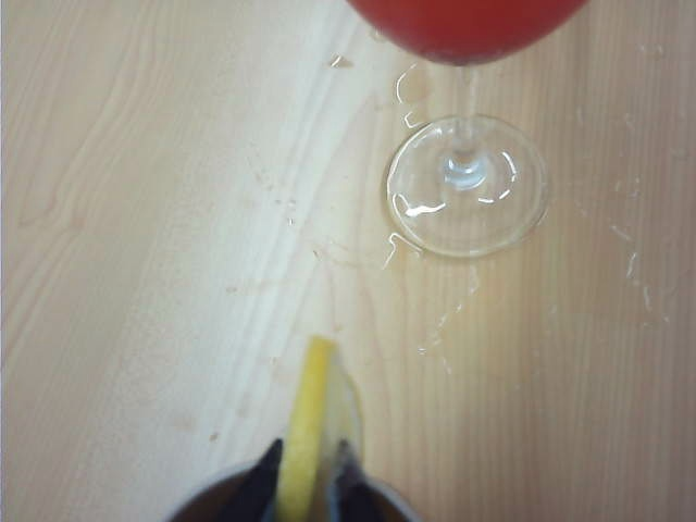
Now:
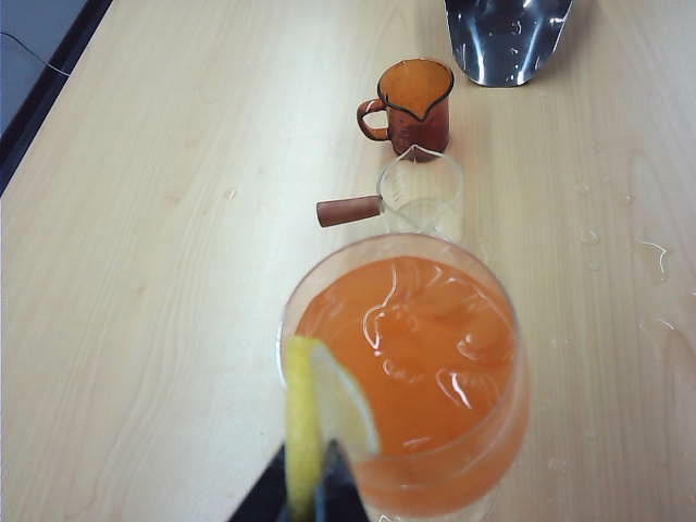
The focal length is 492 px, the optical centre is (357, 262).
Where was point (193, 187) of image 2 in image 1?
out of view
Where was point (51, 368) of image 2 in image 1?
[11, 74]
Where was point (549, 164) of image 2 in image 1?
out of view
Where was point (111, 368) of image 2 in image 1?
[78, 74]
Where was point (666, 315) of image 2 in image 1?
out of view
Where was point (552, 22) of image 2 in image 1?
out of view
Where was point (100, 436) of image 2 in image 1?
[63, 143]
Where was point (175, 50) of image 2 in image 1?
out of view
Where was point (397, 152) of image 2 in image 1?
out of view
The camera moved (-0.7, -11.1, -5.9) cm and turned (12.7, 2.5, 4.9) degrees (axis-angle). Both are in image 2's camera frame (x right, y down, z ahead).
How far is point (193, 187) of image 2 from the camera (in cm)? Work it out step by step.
Match in image 1: out of view, so can't triangulate
Estimated depth ≈ 45.5 cm
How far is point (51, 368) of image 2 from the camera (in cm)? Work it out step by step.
Match in image 1: (11, 74)
Lens distortion: small
Without the rotation = (11, 74) rotated by (-12.7, -2.5, -4.9) degrees = (-13, 217)
Disparity in y = 217 - 368 = -151 px
Pixels from centre = 217 - 262 = -45 px
Depth = (focal length · move down - pixels from centre · move ahead) / disparity = (492 · (-11.1) - (-45) · (-5.9)) / (-151) = (-5461.2 - 265.5) / (-151) = -5726.7 / (-151) = 37.9 cm
